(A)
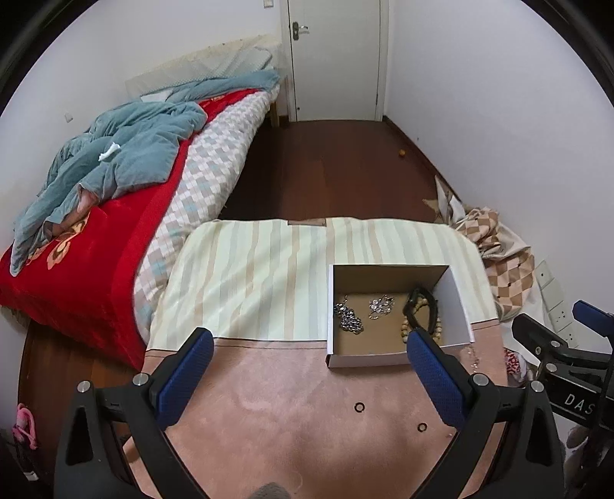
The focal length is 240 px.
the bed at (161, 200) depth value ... 46 centimetres
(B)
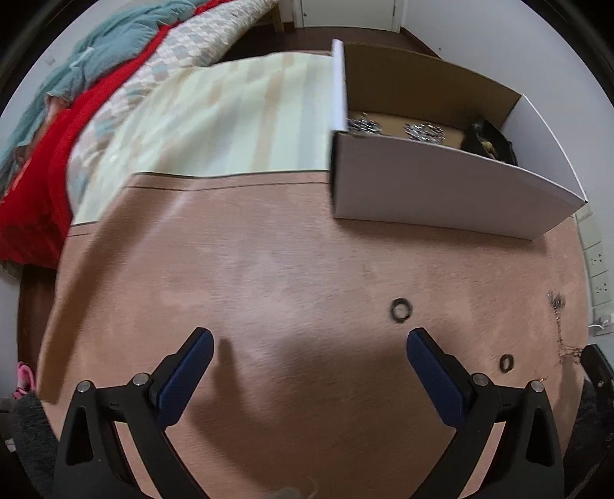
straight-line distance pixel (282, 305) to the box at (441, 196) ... 11 centimetres
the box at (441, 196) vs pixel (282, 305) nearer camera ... the box at (441, 196)
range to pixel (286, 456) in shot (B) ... 10 centimetres
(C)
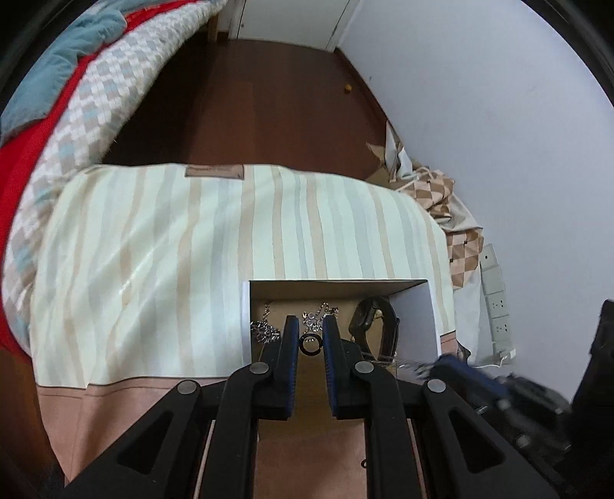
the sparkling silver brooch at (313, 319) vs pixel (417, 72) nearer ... the sparkling silver brooch at (313, 319)
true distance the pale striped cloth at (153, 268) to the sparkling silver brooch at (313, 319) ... 17 centimetres
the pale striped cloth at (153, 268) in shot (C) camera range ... 19 centimetres
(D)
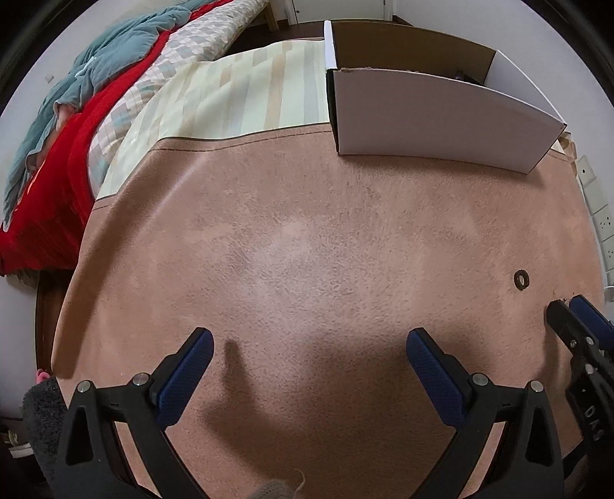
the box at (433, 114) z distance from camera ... 11 centimetres
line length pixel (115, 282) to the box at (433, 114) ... 27 centimetres
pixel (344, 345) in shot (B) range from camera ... 12 centimetres
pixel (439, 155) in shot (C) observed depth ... 84 centimetres
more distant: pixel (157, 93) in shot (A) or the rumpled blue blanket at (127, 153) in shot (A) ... pixel (157, 93) in shot (A)
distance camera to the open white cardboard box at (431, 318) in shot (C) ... 21 centimetres
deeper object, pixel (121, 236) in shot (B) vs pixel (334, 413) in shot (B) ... pixel (121, 236) in shot (B)
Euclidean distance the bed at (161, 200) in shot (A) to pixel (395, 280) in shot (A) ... 52 centimetres
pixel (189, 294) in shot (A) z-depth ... 35 centimetres
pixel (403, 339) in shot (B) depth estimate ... 12 centimetres
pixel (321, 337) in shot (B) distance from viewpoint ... 12 centimetres
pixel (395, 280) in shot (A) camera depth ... 32 centimetres
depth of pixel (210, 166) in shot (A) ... 60 centimetres
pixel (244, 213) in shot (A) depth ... 117 centimetres
